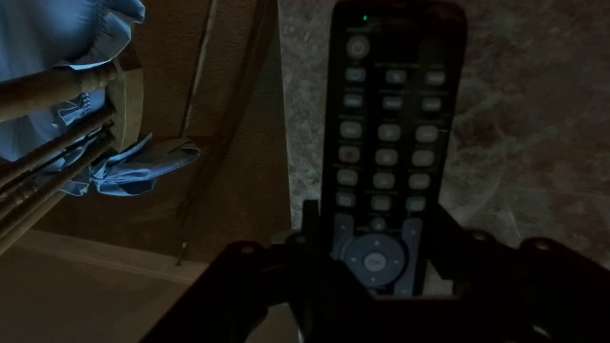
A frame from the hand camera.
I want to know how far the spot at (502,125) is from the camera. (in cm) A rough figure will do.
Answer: 18 centimetres
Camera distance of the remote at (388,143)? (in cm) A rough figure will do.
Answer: 13 centimetres
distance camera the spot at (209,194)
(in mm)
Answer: 960 millimetres
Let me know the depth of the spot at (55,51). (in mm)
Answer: 381 millimetres
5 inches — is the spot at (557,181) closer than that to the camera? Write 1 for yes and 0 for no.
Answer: 0
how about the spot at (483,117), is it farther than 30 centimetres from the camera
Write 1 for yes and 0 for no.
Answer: 0
